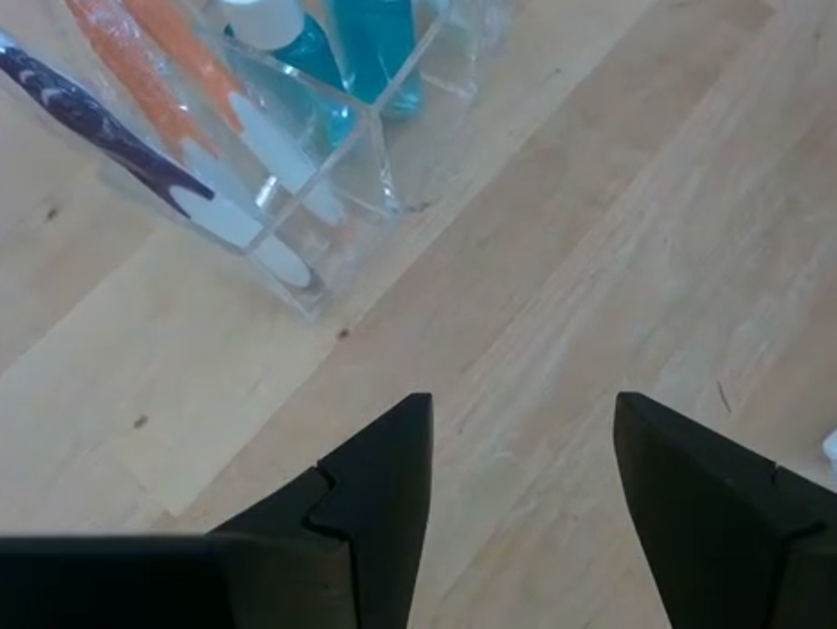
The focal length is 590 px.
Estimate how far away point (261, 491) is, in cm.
21.8
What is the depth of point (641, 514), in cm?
9.4
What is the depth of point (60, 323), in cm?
23.3
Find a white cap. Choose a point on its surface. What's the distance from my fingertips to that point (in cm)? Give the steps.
Where the fingertips would meet: pixel (521, 412), depth ≈ 11.0 cm
White cap: pixel (260, 9), depth ≈ 16.7 cm
Forward = object depth − fingertip depth = 16.7 − 11.0 = 5.7 cm
Right of the fingertips ≈ -7.0 cm
Down from the fingertips ≈ -10.6 cm
Total distance = √(forward² + right² + down²) = √(5.7² + (-7.0)² + (-10.6)²) = 13.9 cm
